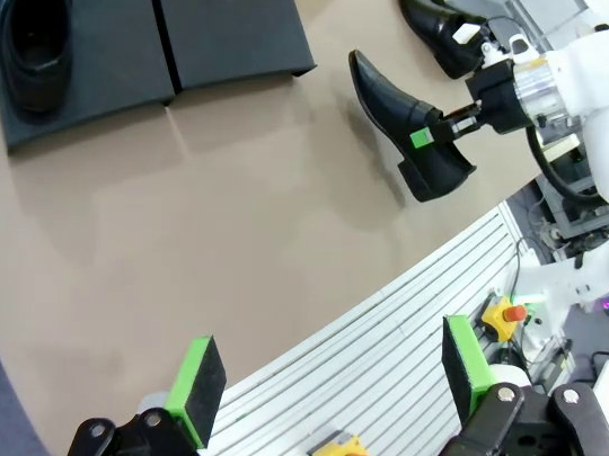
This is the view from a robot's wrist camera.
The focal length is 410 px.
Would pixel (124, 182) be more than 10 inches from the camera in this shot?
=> Yes
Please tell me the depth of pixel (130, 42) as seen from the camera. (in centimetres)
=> Maybe 42.8 centimetres.
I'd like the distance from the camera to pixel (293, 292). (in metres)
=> Looks like 0.534 metres.
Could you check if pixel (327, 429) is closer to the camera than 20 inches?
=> No
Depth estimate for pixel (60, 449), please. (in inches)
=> I'd say 13.7 inches.
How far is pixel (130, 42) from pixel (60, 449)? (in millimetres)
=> ~474 millimetres
